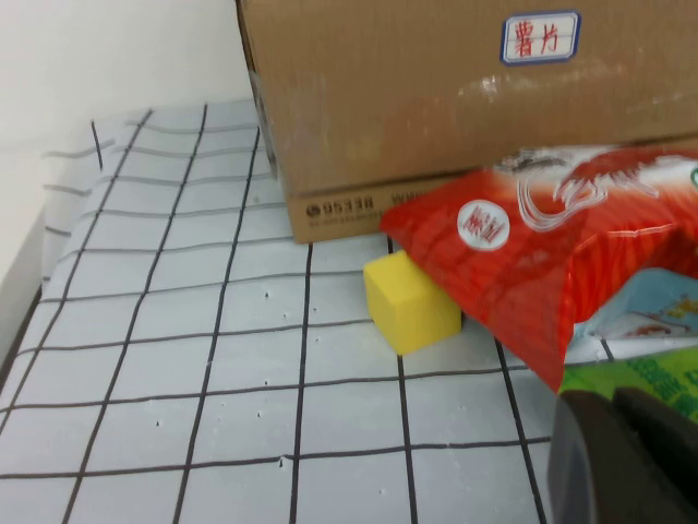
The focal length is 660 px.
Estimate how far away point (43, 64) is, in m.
0.598
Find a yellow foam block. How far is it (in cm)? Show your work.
Location: (410, 304)
Edge pixels: (390, 253), (429, 344)
Size in pixels = √((429 - 390)² + (344 - 253)²) = 99 px
Actual size ≈ 5.0 cm
Distance = focal length × actual size / size in pixels = 660 × 5.0 / 99 = 33.3 cm
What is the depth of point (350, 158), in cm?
36.4
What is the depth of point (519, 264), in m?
0.254
